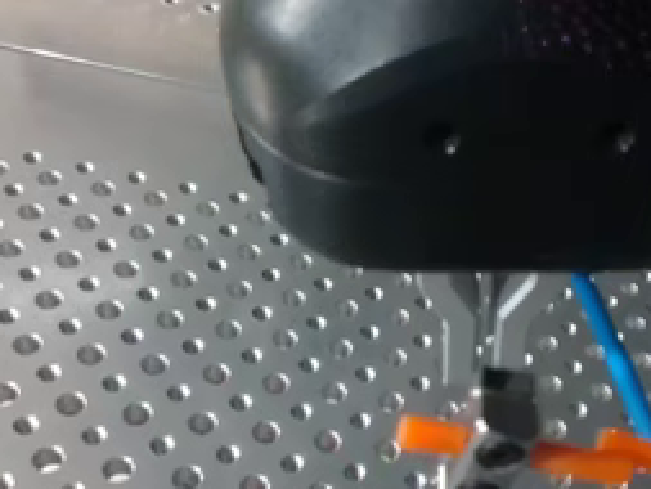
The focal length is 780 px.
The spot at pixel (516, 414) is 16.6 centimeters above the work surface.
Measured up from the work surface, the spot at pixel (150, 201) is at 0.0 centimeters.
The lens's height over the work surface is 22.1 centimeters.
